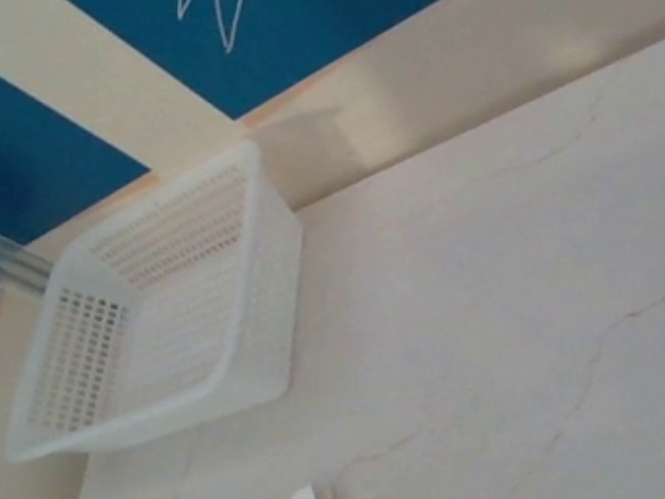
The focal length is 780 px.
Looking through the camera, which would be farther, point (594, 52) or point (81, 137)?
point (81, 137)

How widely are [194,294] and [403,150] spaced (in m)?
0.302

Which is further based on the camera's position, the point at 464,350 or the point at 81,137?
the point at 81,137

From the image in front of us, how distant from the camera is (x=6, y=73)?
2.351ft

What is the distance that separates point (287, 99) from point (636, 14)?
0.994 ft

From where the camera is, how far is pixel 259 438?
27.95 inches

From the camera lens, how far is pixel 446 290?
2.067ft

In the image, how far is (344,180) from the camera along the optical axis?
79.7cm

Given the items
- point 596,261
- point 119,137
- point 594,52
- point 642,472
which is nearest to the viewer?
point 642,472

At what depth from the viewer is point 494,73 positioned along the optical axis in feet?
2.150

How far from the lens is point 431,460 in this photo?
22.17 inches

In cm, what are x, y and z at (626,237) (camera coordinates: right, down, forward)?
(20.8, -0.9, 53.2)

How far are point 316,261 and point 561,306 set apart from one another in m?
0.289

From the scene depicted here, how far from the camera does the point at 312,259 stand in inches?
30.48

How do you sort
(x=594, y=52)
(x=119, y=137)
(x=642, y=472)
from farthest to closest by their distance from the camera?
(x=119, y=137) → (x=594, y=52) → (x=642, y=472)

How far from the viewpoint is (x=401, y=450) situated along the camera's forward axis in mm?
588

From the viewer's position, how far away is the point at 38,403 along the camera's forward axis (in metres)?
0.843

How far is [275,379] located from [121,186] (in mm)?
292

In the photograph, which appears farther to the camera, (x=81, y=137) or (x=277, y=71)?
(x=81, y=137)

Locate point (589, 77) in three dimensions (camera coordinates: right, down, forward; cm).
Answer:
(21.1, -14.2, 62.8)

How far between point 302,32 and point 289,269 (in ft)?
0.728

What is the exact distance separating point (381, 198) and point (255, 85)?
154 millimetres

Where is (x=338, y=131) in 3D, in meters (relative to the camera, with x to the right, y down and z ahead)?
(0.007, -0.110, 0.737)
